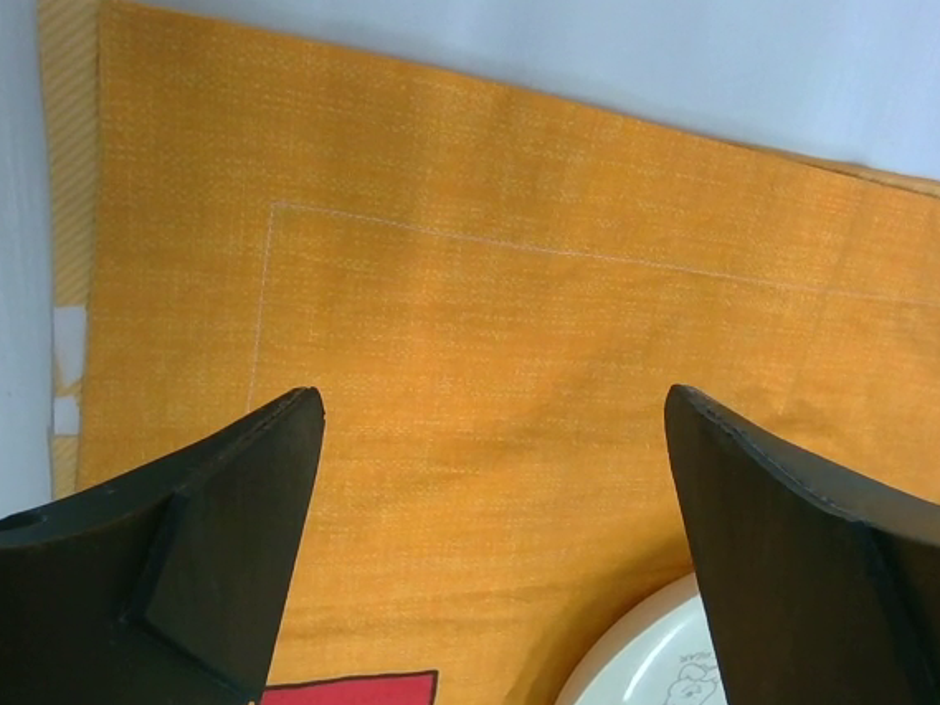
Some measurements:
The horizontal direction the plate located at (653, 666) must move in the image to reach the orange cloth placemat located at (491, 266) is left.
Vertical direction of the plate located at (653, 666) from the orange cloth placemat located at (491, 266) in the frame: down
the depth move for the plate located at (653, 666) to reach the orange cloth placemat located at (491, 266), relative to the camera, is closer
